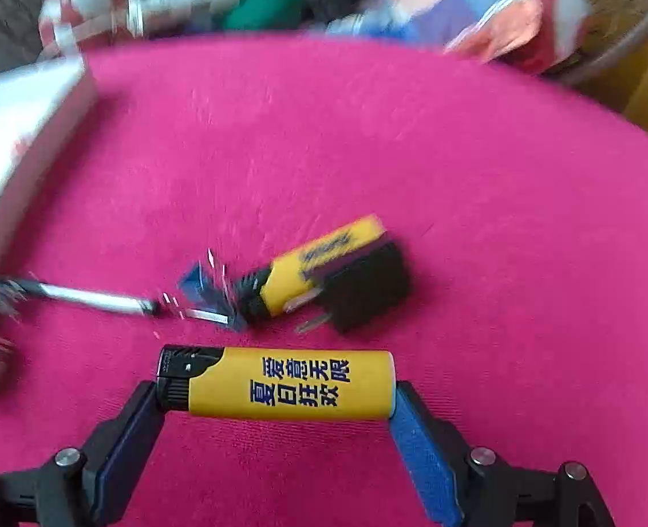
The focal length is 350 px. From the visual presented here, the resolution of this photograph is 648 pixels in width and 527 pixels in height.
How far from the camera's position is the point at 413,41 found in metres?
0.309

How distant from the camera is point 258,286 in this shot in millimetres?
158

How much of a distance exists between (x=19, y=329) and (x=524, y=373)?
0.288 metres

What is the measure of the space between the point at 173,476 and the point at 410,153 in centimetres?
22.4

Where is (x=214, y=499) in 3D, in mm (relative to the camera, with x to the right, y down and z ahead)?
(-45, 104, 125)

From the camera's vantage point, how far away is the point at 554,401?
14.9 centimetres

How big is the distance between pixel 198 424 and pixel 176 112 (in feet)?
0.707

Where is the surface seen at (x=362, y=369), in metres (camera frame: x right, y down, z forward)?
(0.013, 0.034, 0.112)

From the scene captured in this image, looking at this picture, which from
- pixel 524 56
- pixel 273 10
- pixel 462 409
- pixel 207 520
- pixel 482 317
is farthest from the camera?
pixel 273 10

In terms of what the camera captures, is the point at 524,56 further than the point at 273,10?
No

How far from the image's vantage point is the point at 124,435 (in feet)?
0.239

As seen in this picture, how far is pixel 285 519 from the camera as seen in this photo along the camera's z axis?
12.3cm

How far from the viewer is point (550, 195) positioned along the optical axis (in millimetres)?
206

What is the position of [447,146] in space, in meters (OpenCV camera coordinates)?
(0.085, -0.079, 0.220)

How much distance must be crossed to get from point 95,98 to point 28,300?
0.197 metres

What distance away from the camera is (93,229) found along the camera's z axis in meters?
0.183

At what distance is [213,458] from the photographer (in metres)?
0.134

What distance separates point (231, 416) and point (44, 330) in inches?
5.51

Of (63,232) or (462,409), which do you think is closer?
(462,409)

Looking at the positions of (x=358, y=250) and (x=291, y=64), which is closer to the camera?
(x=358, y=250)

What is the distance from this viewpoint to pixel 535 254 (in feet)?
0.609

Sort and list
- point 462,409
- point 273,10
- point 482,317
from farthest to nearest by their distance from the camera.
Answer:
point 273,10 > point 482,317 > point 462,409

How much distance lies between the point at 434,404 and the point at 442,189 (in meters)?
0.122
